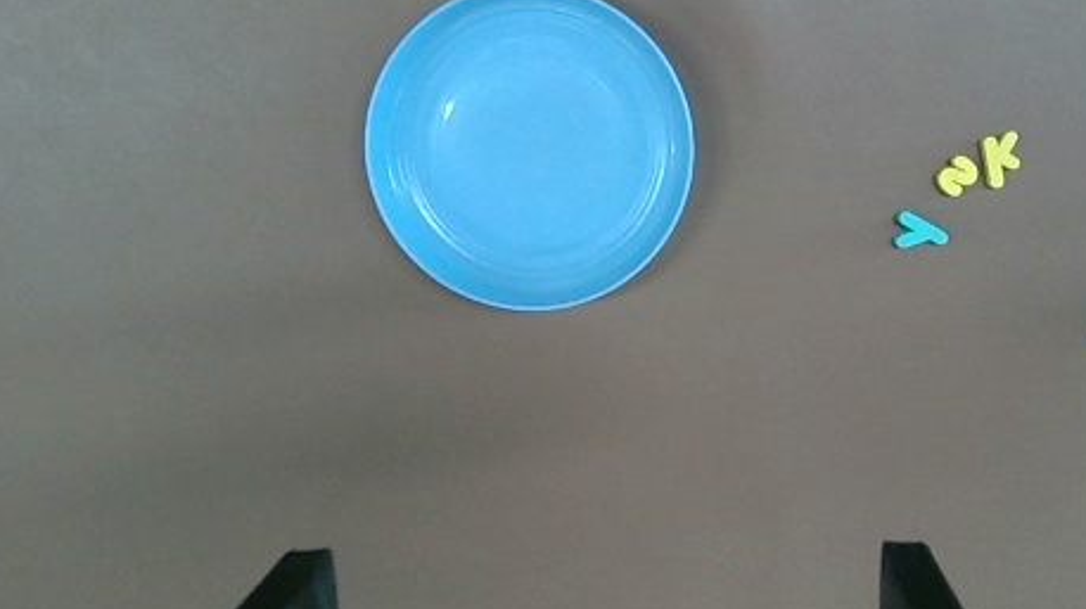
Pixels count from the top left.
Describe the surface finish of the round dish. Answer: Smooth and glossy
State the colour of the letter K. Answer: The letter K is yellow.
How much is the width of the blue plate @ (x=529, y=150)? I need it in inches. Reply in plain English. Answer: Probably around 7.9in.
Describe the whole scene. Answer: A round blue plate sits on a plain grey-brown surface, partly cut off by the top edge of the photo. To its right are three small letter-shaped pieces, two yellow and one light blue. The dark tips of a gripper show at the bottom edge.
